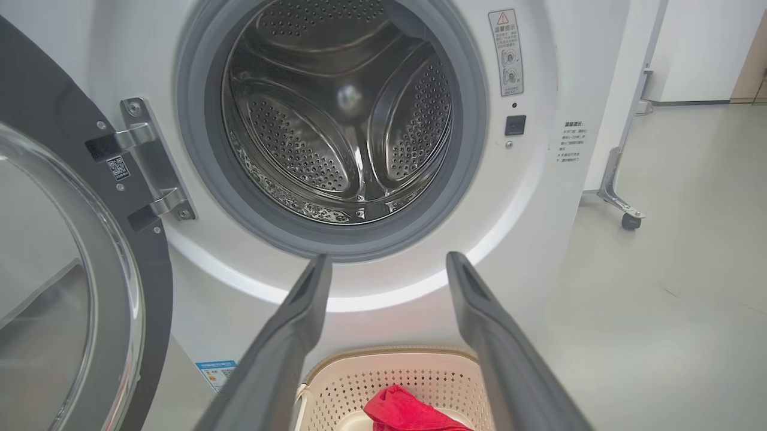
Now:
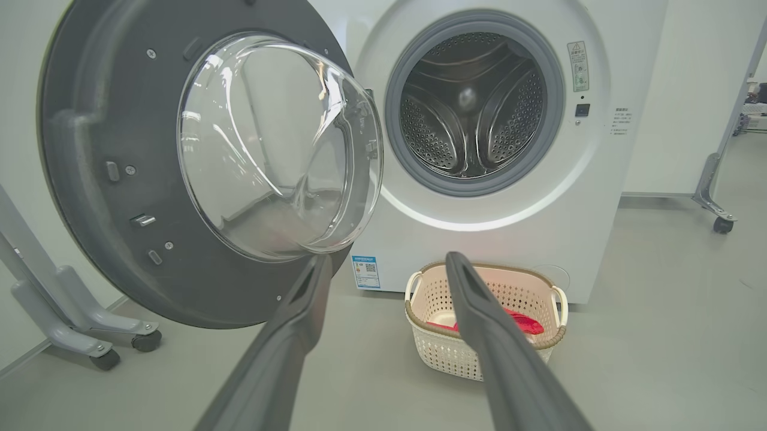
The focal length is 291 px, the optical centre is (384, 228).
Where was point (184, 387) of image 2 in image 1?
out of view
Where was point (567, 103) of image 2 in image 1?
[493, 115]
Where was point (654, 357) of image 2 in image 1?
[609, 413]
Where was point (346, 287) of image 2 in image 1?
[199, 411]
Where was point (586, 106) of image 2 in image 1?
[520, 119]
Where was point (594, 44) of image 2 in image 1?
[530, 16]
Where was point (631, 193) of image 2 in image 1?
hidden
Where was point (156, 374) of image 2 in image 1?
out of view
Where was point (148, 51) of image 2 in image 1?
out of view
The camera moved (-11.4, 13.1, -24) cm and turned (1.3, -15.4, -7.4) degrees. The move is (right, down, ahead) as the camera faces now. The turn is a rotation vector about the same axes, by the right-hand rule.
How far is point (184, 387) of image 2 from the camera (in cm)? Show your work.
Same point in image 1: out of view, so can't triangulate
Depth by eye ≈ 52.1 cm
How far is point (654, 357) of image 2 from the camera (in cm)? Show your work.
Same point in image 1: (609, 413)
Lens distortion: too large to triangulate
Depth by eye ≈ 64.5 cm
